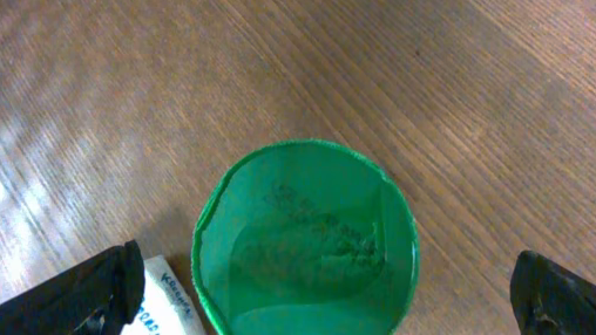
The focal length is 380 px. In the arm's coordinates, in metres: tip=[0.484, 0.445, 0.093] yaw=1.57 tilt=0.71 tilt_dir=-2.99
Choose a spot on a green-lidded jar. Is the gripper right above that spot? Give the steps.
Green-lidded jar: at (303, 241)
Where the gripper would land: (323, 268)
Offset right in the image ≈ -0.006 m
Offset up in the image ≈ 0.007 m
Image right, in the arm's axes = (cos(yaw), sin(yaw)) = (cos(1.57), sin(1.57)) = (0.001, 1.000)
Image up, in the arm's axes = (-sin(yaw), cos(yaw)) = (-1.000, 0.001)
Move = offset right * image right + offset up * image up = -0.006 * (0.001, 1.000) + 0.007 * (-1.000, 0.001) = (-0.007, -0.006) m
Goal = tip + move = (0.484, 0.445) + (-0.007, -0.006) = (0.477, 0.439) m
Distance to move = sqrt((-0.007)^2 + (-0.006)^2) = 0.009 m
Lined up (within 0.02 m)? 0.009 < 0.02, so yes
